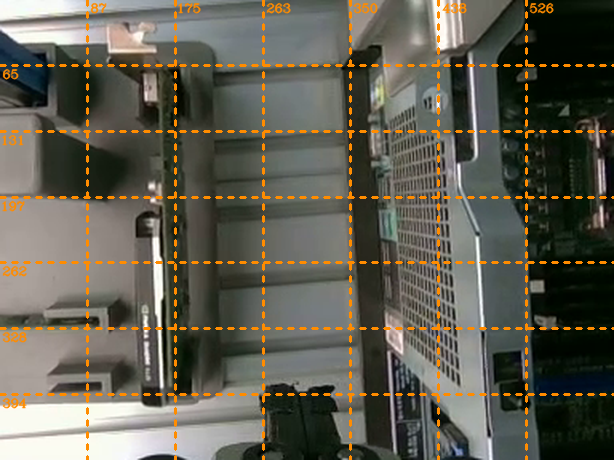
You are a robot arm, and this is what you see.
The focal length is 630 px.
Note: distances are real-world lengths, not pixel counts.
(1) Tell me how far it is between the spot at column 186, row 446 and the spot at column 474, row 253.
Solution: 9.3 inches
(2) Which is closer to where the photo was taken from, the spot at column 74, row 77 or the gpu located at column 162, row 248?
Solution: the gpu located at column 162, row 248
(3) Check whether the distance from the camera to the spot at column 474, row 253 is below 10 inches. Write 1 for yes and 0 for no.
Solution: 1
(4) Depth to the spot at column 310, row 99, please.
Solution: 14.5 inches
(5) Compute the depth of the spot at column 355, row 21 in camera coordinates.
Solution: 11.9 inches
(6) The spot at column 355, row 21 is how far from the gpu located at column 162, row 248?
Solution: 5.6 inches
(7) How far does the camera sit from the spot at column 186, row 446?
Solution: 14.6 inches
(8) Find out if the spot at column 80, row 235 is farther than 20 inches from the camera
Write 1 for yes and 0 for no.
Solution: 0
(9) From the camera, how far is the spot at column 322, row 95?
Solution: 14.5 inches
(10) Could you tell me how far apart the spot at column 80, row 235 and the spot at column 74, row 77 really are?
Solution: 3.5 inches
